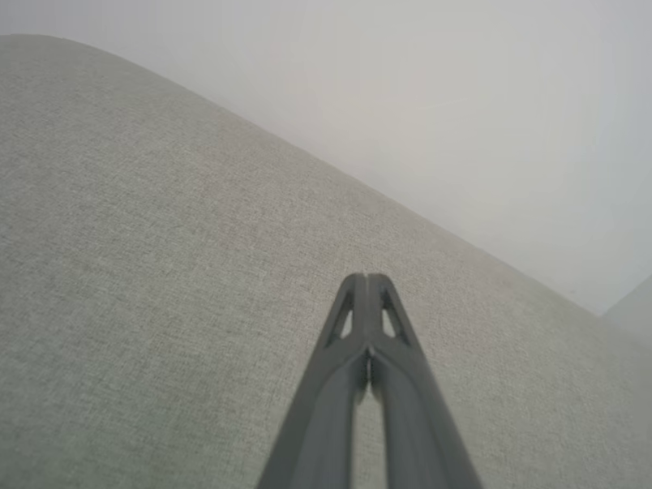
Query: If I'm looking through this camera, how far away is the surface at (x=577, y=478)? Tell me briefly.
Result: 0.268 metres or so.
Query: I want to know how far the surface at (x=27, y=418) is from the camera. Tell me briefly.
Result: 0.170 metres or so.
Query: Guess how far the surface at (x=25, y=15) is from the lens. Tell me briefly.
Result: 0.578 metres, roughly.
Query: depth from camera for the surface at (x=619, y=122)
Tell me briefly.
Result: 0.558 metres, roughly.
Query: Estimate the real-world distance between the surface at (x=74, y=422) and the surface at (x=27, y=418). Tell me briefly.
Result: About 0.016 metres apart.
Query: Of the surface at (x=74, y=422) and the surface at (x=577, y=109), which sits deeper in the scene? Answer in a sentence.
Result: I think the surface at (x=577, y=109).
